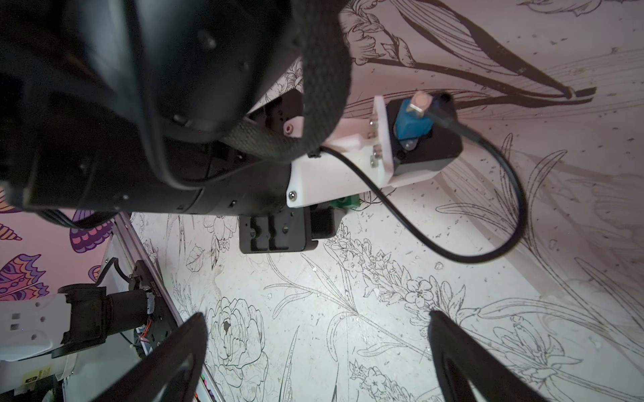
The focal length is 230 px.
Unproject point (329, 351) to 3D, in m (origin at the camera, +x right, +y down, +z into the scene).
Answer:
(0.013, 0.144, 0.226)

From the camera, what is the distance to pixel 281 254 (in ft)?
0.903

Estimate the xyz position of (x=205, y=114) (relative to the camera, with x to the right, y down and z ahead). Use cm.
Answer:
(-3.2, -2.2, 6.5)

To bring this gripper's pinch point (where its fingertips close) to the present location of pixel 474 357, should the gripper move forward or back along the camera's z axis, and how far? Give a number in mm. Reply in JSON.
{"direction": "back", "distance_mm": 27}

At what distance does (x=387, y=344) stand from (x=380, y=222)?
0.098 metres

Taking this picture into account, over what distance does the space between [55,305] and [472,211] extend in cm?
52.1

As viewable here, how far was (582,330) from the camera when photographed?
0.448ft

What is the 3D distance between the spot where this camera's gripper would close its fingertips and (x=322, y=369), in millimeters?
174

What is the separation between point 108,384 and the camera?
51.3cm

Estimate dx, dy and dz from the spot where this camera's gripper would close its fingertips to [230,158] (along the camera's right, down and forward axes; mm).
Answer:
(-42, -68, 12)

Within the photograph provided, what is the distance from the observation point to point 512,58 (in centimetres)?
17.1

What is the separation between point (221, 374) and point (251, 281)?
0.131m

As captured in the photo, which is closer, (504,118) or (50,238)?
(504,118)

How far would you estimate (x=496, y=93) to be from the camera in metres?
0.174

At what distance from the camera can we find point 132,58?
51 mm

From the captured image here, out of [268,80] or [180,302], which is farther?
[180,302]

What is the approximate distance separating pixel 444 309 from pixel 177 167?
20.1cm

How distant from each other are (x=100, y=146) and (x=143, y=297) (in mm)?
464

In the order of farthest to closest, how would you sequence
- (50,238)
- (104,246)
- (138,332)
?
1. (104,246)
2. (50,238)
3. (138,332)

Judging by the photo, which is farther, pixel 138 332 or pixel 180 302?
pixel 138 332

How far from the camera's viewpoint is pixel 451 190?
18.3 cm

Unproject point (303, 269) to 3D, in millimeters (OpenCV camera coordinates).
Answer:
(-15, 77, 256)

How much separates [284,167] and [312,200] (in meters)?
0.025

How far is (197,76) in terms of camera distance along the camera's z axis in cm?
5.7

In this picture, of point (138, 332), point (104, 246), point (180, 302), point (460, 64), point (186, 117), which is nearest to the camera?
point (186, 117)

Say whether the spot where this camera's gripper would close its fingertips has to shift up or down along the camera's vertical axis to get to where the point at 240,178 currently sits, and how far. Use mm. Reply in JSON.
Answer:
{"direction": "up", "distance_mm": 59}

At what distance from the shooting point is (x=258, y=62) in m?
0.060
